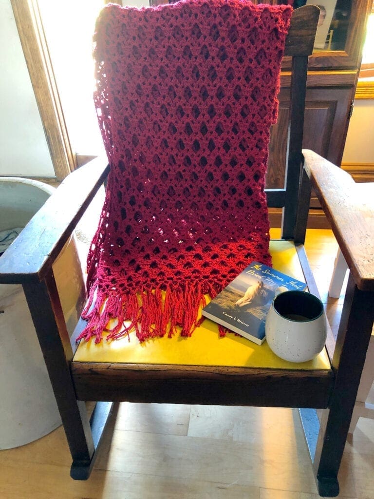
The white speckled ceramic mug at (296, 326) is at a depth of 93.8 cm.
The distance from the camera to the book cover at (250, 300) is 108.3 cm.
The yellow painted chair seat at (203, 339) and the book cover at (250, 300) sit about 12.2 cm from each other.
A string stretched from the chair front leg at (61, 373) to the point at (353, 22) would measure 124.2 cm.
